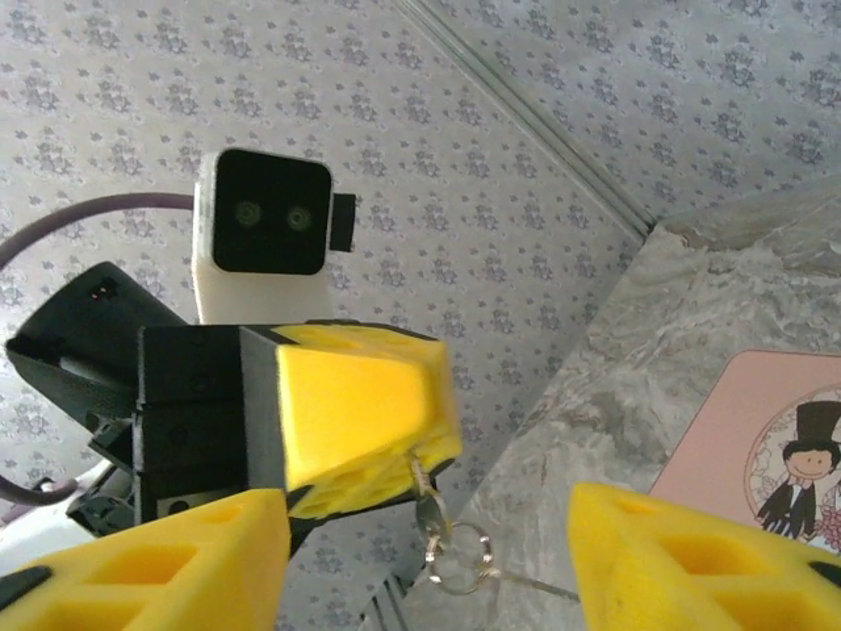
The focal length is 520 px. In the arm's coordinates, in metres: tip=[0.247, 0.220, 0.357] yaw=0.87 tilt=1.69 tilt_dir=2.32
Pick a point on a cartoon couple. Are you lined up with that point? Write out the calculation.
Cartoon couple: pixel (786, 513)
Going straight down, the gripper lands: below the image
Offset right in the image ≈ 0.043 m
Offset up in the image ≈ 0.178 m
Image right, in the arm's axes = (cos(yaw), sin(yaw)) = (cos(0.87), sin(0.87)) = (0.645, 0.764)
Image up, in the arm's axes = (-sin(yaw), cos(yaw)) = (-0.764, 0.645)
Move = offset right * image right + offset up * image up = 0.043 * (0.645, 0.764) + 0.178 * (-0.764, 0.645) = (-0.108, 0.148) m
Goal = tip + move = (0.247, 0.220) + (-0.108, 0.148) = (0.139, 0.368) m
Length of the move = sqrt((-0.108)^2 + 0.148^2) = 0.183 m
Lined up (within 0.02 m)? 0.183 >= 0.02, so no
